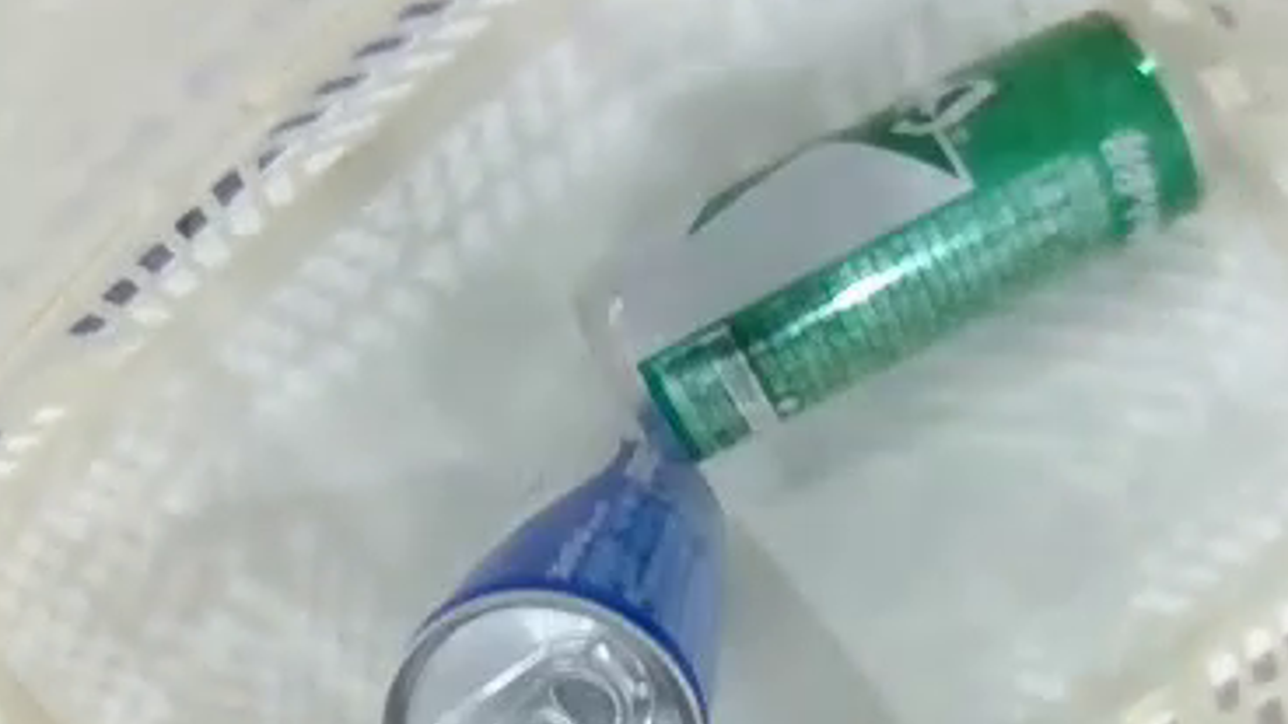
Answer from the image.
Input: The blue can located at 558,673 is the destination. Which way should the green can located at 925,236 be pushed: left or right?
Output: left
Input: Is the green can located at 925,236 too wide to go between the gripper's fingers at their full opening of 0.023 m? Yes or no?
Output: yes
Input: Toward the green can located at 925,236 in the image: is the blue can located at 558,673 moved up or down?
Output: up
